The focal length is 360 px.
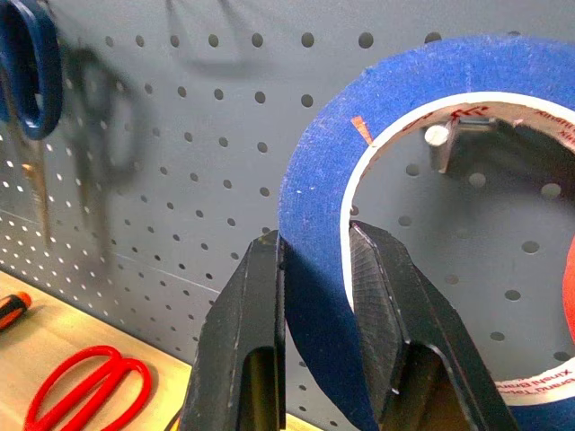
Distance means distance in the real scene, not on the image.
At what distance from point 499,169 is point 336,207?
8.2cm

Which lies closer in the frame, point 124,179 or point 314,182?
point 314,182

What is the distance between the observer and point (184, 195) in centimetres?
22.4

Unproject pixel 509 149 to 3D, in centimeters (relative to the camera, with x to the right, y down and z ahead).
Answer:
(8.5, -2.4, 13.3)

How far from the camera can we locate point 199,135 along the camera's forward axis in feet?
0.655

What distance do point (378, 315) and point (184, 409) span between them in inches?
1.51

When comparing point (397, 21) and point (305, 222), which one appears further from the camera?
point (397, 21)

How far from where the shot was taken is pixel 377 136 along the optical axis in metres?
0.098

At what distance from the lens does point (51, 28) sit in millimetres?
193

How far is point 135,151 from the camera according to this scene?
22.9 cm

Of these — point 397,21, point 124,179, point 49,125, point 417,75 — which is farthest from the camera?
point 124,179

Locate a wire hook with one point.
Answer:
(443, 145)

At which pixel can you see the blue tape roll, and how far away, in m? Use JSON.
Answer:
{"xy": [316, 269], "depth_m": 0.094}

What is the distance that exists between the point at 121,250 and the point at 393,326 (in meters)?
0.268

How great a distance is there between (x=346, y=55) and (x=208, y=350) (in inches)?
5.23

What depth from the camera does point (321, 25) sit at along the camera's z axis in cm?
15.0

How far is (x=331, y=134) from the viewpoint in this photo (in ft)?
0.328

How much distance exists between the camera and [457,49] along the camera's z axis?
0.304 feet

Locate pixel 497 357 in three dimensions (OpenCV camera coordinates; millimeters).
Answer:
(103, 69, 170)
